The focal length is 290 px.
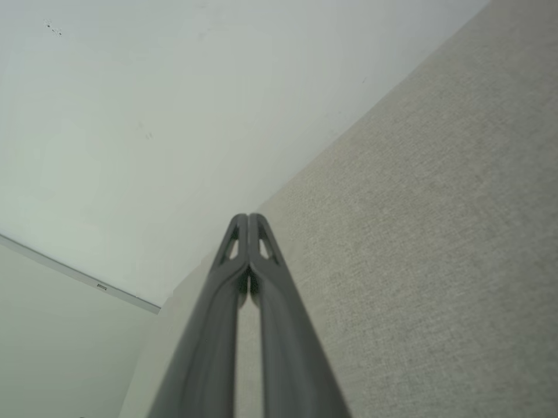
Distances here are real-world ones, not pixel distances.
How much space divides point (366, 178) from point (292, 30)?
344 mm

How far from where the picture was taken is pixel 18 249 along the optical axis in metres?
0.912

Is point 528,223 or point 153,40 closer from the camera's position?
point 528,223

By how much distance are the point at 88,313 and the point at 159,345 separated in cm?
61.8

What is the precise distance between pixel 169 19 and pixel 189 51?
62 mm

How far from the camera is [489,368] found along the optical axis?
0.155 metres

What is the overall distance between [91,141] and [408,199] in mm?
721

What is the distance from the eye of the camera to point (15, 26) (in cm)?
50.2

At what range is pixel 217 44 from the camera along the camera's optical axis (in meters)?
0.513

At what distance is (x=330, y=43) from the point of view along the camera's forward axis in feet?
1.670

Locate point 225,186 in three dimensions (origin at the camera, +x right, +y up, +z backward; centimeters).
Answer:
(-13.5, 5.7, -70.9)

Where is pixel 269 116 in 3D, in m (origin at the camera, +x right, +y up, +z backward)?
(-0.021, 0.194, -0.595)

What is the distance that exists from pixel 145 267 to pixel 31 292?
0.403 m

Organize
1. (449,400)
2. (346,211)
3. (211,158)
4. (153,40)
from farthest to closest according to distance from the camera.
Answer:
(211,158) > (153,40) > (346,211) > (449,400)

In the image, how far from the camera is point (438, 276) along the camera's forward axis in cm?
19.8

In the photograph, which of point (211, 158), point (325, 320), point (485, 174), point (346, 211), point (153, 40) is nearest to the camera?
point (485, 174)

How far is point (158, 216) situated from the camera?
2.591ft

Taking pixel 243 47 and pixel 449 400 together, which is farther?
pixel 243 47

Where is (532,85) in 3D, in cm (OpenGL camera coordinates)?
(18.4, 9.0, -21.7)

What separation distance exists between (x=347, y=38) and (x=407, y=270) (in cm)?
44.8

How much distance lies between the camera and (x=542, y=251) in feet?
0.533

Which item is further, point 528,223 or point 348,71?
point 348,71

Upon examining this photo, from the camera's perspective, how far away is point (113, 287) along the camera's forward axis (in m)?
1.041
